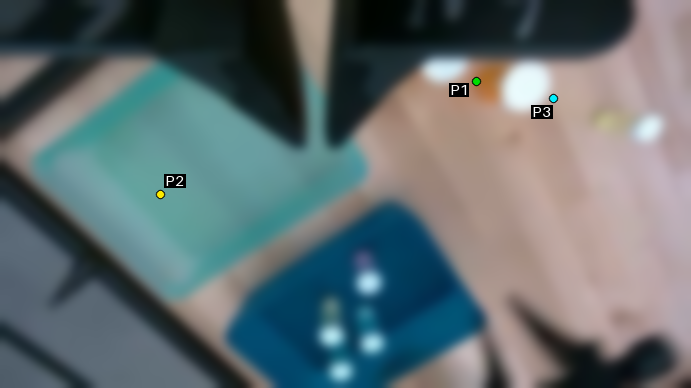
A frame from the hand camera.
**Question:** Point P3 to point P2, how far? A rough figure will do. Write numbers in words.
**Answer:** Forty-five centimetres

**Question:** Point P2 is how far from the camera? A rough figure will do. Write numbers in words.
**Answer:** Thirty-nine centimetres

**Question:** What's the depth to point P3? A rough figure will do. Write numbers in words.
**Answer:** Thirty-eight centimetres

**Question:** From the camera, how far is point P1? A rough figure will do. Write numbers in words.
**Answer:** Thirty-seven centimetres

